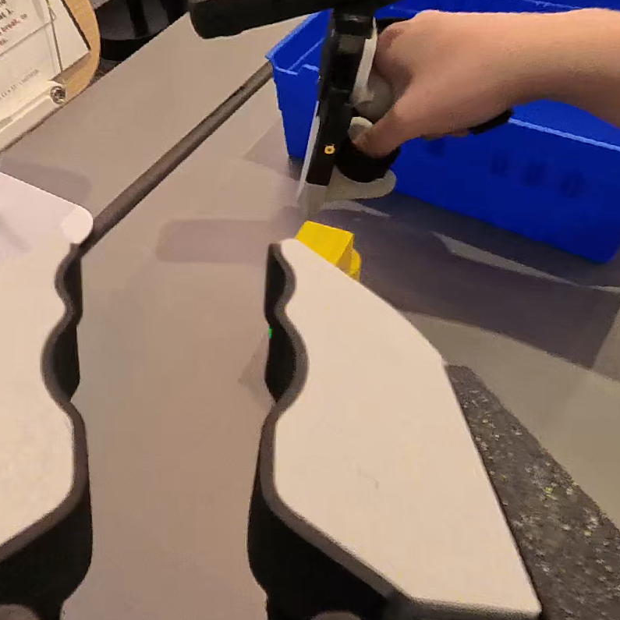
**Quick one: depth of the point at (456, 185)?**
0.502 metres.

**Judge whether the point at (600, 162) lies more than 0.6 metres away from the camera. Answer yes or no.**
No.

**How far is it from the point at (103, 488) over to the point at (118, 486)?**
0.010 metres.

**Next, the distance between the point at (456, 185) and the point at (604, 235).**
0.101 metres.

**How far is the point at (118, 486) from me, looking through this camera?**
0.374 metres.

**how far away is the point at (604, 235) from the camera in this shot**
0.470 metres.

